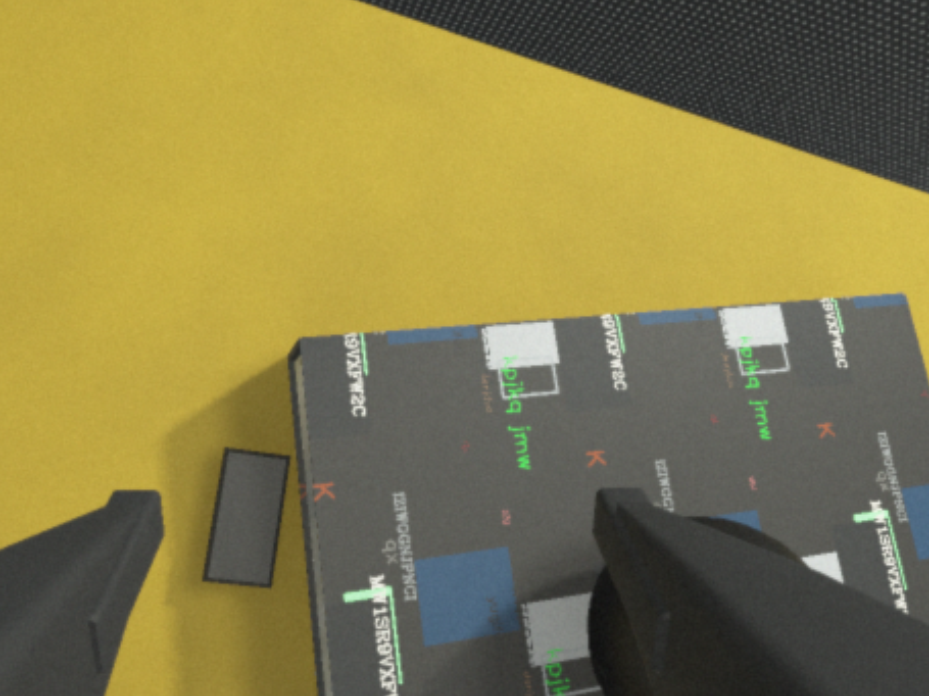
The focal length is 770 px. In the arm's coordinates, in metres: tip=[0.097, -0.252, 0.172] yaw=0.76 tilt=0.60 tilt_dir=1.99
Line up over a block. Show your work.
Block: at (246, 519)
Spot straight below the gripper: (297, 500)
Gap right in the picture ≈ -0.015 m
Gap up in the picture ≈ -0.005 m
Picture right, in the arm's axes = (cos(yaw), sin(yaw)) = (cos(0.76), sin(0.76)) = (0.725, 0.689)
Picture up, in the arm's axes = (-sin(yaw), cos(yaw)) = (-0.689, 0.725)
Move = gap right × picture right + gap up × picture up = -0.015 × (0.725, 0.689) + (-0.005) × (-0.689, 0.725) = (-0.007, -0.014) m
Goal = tip + move = (0.097, -0.252) + (-0.007, -0.014) = (0.090, -0.266) m
Length of the move = √((-0.007)² + (-0.014)²) = 0.016 m
Lined up before the move (within 0.02 m)? 0.016 < 0.02, so yes
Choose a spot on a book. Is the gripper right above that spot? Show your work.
Book: at (513, 478)
Spot straight below the gripper: (297, 500)
Gap right in the picture ≈ 0.056 m
Gap up in the picture ≈ 0.005 m
Picture right, in the arm's axes = (cos(yaw), sin(yaw)) = (cos(0.76), sin(0.76)) = (0.725, 0.689)
Picture up, in the arm's axes = (-sin(yaw), cos(yaw)) = (-0.689, 0.725)
Move = gap right × picture right + gap up × picture up = 0.056 × (0.725, 0.689) + 0.005 × (-0.689, 0.725) = (0.037, 0.042) m
Goal = tip + move = (0.097, -0.252) + (0.037, 0.042) = (0.134, -0.210) m
Length of the move = √(0.037² + 0.042²) = 0.056 m
Lined up (within 0.02 m)? 0.056 ≥ 0.02, so no
